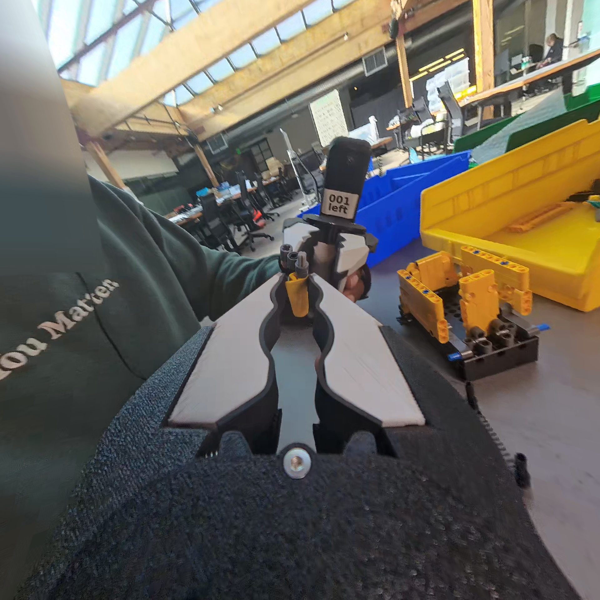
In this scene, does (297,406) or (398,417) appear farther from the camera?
(297,406)

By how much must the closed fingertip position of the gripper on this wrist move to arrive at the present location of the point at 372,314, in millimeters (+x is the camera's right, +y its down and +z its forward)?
(95, 34, 179)

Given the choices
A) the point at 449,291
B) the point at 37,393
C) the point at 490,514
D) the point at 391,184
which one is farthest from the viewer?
the point at 391,184

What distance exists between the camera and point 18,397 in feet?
0.543

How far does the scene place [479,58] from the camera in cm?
388.6

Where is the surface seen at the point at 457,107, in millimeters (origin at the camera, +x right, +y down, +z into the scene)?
(1654, -2028, 2646)

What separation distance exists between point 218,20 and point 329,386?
225.96 inches

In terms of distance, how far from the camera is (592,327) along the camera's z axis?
8.05 inches

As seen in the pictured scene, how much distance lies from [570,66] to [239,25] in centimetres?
421.1

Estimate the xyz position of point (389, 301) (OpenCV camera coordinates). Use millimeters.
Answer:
(121, 1, 341)

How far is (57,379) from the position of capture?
18.5cm

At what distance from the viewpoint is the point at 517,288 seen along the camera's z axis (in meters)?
0.191

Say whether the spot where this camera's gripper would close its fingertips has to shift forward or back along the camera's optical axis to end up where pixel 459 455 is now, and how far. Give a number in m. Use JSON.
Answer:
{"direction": "back", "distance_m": 0.096}

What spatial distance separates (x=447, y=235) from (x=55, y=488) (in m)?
0.435

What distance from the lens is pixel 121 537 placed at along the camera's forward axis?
42mm

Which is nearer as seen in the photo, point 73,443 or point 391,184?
point 73,443

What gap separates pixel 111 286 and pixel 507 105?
14.024 feet

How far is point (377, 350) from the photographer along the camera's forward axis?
0.084 m

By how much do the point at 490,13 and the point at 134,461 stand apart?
20.163 ft

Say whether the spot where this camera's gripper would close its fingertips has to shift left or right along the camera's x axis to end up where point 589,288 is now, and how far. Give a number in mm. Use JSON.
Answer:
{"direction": "right", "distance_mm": 227}

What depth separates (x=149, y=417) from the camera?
0.064 meters

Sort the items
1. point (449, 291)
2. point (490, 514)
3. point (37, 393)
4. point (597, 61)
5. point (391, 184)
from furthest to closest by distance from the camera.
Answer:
point (597, 61) > point (391, 184) > point (449, 291) > point (37, 393) > point (490, 514)

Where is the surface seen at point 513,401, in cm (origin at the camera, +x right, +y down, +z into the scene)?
(15.4, 7.3, 18.1)

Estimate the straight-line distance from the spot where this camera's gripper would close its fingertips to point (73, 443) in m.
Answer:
0.199

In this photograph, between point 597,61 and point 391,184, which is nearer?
point 391,184

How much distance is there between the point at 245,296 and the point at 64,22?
646.8 cm

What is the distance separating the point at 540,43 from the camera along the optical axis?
4.325 m
